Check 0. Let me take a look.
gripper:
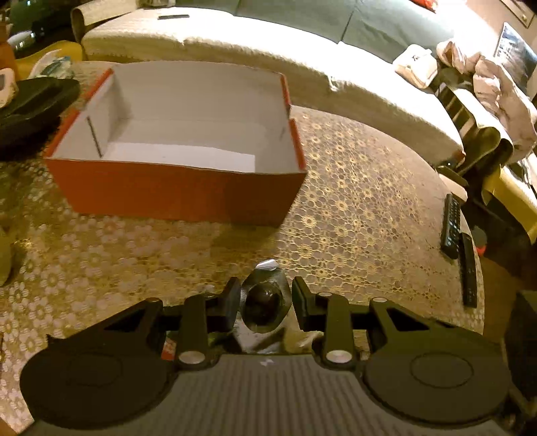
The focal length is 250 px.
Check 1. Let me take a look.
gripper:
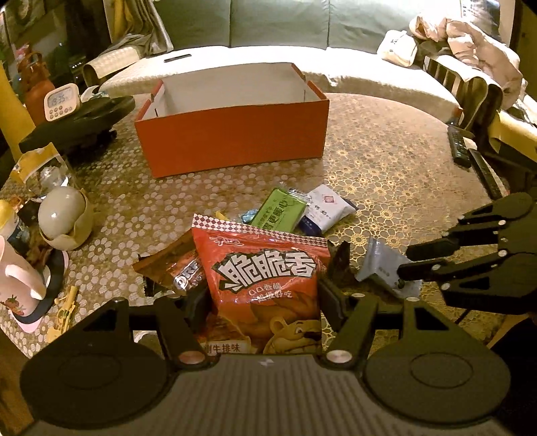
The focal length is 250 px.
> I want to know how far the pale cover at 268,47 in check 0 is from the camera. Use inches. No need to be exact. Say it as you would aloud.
thirty-three inches
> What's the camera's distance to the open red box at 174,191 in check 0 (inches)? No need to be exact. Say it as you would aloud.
nine inches
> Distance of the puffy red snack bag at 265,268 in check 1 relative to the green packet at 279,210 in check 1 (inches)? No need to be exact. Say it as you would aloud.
six inches
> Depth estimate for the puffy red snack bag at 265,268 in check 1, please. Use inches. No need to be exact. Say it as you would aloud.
six inches
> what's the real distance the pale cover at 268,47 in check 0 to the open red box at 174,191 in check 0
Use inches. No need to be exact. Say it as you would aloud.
thirty-five inches
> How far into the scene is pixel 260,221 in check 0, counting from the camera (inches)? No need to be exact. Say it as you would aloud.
twelve inches
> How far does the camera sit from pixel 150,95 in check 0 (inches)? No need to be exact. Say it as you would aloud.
fourteen inches
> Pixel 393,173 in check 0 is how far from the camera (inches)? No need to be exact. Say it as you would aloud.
eighteen inches
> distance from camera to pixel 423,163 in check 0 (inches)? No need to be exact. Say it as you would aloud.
twenty inches
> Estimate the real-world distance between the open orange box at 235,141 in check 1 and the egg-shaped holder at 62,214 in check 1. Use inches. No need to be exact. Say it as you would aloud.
eleven inches
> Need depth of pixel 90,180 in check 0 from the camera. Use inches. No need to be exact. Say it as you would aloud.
eight inches
